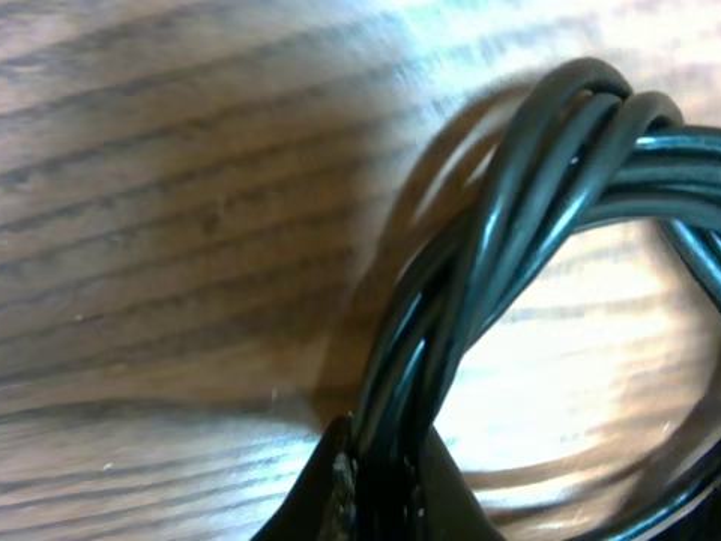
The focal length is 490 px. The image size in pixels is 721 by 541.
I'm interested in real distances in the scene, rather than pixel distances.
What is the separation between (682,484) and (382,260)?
0.092 m

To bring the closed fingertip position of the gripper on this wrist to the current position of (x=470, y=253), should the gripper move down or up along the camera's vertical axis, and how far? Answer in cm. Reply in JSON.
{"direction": "up", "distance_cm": 3.7}

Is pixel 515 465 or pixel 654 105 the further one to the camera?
pixel 515 465

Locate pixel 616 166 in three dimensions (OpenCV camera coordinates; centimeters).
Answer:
(4.1, -1.7, 7.4)

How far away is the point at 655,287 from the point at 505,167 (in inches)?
1.97

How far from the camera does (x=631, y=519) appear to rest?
4.45 inches

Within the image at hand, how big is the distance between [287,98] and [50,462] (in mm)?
81

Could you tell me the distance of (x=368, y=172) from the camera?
85 millimetres

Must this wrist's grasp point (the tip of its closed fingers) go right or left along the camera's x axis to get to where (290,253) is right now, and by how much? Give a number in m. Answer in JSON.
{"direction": "left", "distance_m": 0.018}

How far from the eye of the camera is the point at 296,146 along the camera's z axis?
8.3 centimetres

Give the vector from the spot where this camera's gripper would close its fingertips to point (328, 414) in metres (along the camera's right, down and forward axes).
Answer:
(-0.012, -0.005, 0.003)

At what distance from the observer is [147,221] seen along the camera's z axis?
0.084 m

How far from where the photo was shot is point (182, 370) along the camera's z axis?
9.2 cm

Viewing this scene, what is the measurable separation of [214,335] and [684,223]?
8.9 cm

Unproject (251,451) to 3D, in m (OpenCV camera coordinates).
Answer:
(-0.022, 0.036, 0.099)

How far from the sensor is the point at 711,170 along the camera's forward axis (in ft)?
0.263

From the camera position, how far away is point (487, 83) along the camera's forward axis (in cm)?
8.3

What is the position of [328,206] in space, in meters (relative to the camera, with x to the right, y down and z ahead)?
(-0.005, -0.011, 0.086)

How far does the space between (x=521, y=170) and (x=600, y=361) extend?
52 mm

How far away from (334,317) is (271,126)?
0.036m

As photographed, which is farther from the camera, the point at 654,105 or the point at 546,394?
the point at 546,394

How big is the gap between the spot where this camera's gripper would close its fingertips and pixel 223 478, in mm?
35

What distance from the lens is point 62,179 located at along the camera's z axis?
3.18 inches

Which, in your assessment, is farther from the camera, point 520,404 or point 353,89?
point 520,404

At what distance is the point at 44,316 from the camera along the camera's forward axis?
8.7cm
